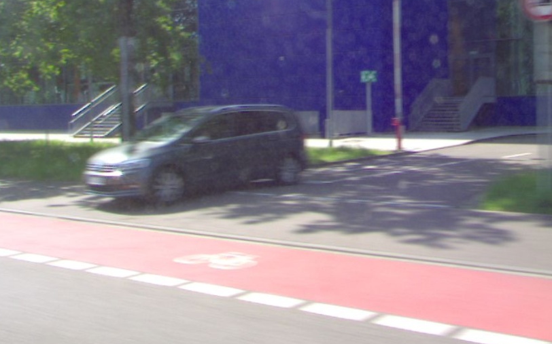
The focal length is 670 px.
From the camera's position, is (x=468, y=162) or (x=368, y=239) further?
(x=468, y=162)

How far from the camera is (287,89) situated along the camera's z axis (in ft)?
115

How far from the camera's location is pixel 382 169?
17155 millimetres

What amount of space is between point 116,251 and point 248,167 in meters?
4.92

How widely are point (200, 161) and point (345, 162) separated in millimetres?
8226

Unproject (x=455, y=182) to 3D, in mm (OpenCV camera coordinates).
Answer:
(3737, 235, 13533)

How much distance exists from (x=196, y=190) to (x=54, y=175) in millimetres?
5091

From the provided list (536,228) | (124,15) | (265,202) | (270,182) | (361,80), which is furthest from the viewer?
(361,80)

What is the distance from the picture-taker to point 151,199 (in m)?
12.7

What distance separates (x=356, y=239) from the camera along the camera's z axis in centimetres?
849

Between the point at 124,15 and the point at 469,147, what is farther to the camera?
the point at 469,147

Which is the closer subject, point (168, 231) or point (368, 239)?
point (368, 239)

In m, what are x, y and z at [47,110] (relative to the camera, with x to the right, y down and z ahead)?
(-15.66, -4.20, 49.39)

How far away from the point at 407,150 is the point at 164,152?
12.6m

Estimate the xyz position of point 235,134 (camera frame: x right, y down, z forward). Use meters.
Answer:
(-0.73, -0.69, 12.88)

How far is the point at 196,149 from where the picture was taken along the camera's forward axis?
12.3 meters

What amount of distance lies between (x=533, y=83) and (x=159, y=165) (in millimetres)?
46172

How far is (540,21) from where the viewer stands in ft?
31.2

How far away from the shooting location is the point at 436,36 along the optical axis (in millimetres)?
34949

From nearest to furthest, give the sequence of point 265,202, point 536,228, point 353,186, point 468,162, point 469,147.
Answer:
point 536,228 → point 265,202 → point 353,186 → point 468,162 → point 469,147

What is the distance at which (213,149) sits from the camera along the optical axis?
41.0ft

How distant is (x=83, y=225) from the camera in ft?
35.3

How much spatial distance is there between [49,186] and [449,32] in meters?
26.3
